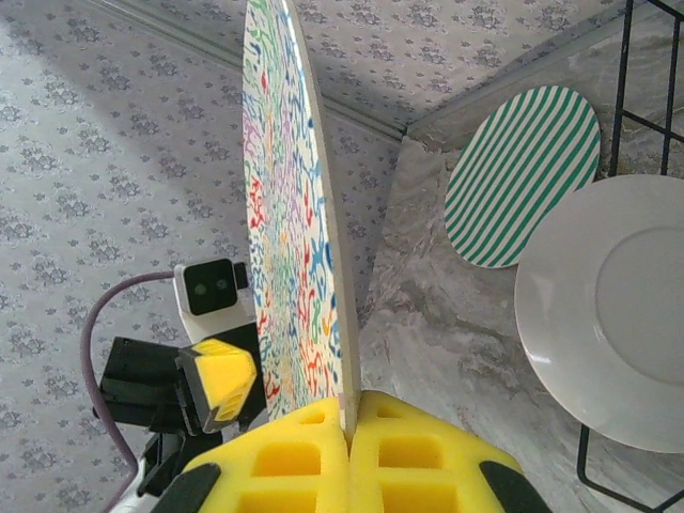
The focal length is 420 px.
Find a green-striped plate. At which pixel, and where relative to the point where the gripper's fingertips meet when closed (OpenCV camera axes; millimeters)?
(525, 171), offset (239, -148, 454)

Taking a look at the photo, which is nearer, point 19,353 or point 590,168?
point 590,168

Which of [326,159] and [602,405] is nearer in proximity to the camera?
[326,159]

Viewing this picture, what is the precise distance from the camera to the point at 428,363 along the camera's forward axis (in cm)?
63.4

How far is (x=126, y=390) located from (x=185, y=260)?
438mm

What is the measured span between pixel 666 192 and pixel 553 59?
1.154 ft

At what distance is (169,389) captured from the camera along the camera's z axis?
366 millimetres

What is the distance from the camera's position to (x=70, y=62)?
0.69 m

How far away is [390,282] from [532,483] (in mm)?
416

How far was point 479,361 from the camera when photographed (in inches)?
21.47

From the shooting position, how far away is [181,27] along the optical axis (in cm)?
74.1

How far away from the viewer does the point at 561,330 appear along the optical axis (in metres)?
0.30

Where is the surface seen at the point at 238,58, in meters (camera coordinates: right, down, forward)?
(-0.199, -0.378, 0.788)

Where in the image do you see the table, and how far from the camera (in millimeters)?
[428, 310], 668 millimeters

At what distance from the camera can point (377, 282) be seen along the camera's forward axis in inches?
32.82

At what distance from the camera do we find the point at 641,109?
43.9 centimetres

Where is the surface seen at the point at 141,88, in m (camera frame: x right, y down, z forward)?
(-0.359, -0.300, 0.735)

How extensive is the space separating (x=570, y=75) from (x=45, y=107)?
2.603 feet

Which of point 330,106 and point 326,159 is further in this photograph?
point 330,106
